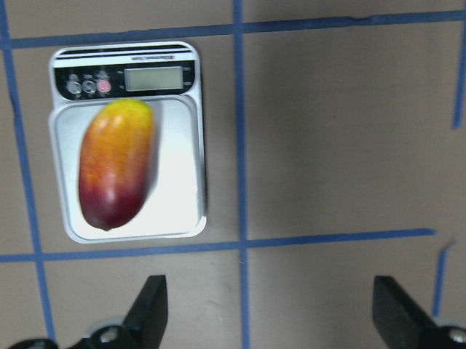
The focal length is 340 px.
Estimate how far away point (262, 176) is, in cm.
36.6
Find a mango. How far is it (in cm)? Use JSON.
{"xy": [113, 182], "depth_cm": 30.8}
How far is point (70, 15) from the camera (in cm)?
32.5
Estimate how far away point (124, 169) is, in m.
0.311
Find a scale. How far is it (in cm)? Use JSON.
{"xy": [156, 73], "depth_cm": 33.3}
